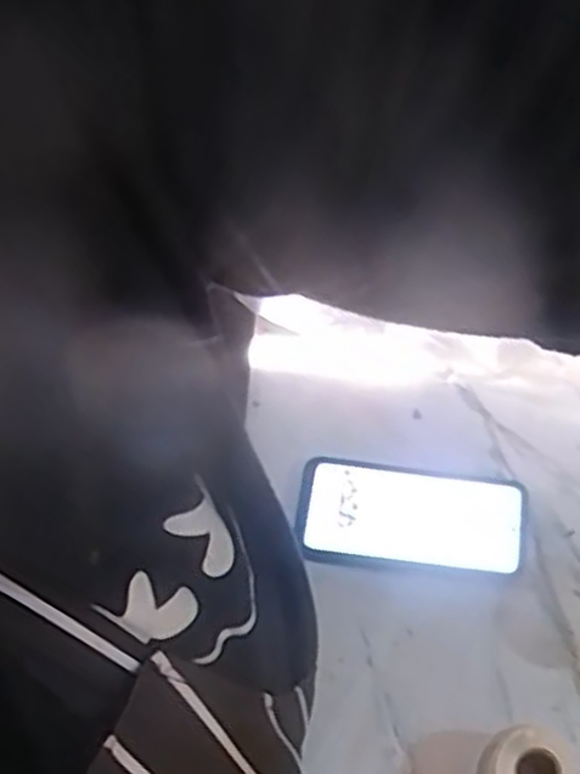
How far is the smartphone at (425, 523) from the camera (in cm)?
65.6
